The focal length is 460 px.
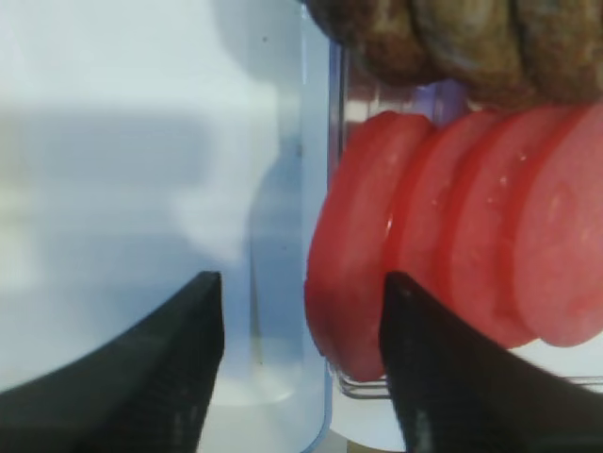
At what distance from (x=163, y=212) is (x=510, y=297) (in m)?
0.122

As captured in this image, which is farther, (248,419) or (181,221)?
(248,419)

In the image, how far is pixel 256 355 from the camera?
0.195 m

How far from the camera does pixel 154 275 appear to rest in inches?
7.13

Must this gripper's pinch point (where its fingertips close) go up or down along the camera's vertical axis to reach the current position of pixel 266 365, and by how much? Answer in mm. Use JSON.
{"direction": "down", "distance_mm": 41}

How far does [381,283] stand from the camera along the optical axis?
0.415 feet

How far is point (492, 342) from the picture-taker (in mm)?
84

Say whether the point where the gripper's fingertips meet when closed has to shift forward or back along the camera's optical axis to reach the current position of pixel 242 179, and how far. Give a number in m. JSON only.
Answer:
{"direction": "forward", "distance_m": 0.046}

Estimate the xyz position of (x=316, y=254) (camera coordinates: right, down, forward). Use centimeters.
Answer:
(0.3, 1.0, 11.0)

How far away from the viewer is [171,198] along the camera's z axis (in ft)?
0.559

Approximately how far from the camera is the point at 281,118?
0.161 m

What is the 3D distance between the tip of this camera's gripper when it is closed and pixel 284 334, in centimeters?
7.5

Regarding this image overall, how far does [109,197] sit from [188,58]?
0.059 metres

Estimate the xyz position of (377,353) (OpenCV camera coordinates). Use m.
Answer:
(0.021, 0.040, 0.131)

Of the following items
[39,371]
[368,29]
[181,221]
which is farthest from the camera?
[39,371]

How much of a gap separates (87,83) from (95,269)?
0.070m

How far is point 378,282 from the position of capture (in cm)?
12.5

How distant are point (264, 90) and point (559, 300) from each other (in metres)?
0.119

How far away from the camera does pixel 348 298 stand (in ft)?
0.376

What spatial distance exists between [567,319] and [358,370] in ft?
0.251

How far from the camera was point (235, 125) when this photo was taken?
0.162 metres

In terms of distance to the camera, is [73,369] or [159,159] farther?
[159,159]

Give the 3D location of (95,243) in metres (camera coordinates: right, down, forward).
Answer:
(-0.079, 0.012, 0.176)

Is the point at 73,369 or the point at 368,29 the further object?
the point at 368,29

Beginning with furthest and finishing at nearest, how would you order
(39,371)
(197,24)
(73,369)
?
(39,371) > (197,24) > (73,369)

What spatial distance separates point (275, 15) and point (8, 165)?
0.354 feet

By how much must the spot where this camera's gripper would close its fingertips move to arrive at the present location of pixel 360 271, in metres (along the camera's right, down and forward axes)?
(0.015, -0.010, -0.005)
